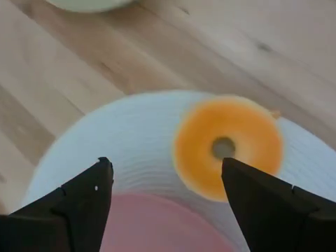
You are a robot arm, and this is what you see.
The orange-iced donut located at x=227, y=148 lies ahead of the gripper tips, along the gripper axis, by 6.0cm.
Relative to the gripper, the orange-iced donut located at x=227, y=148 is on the right.
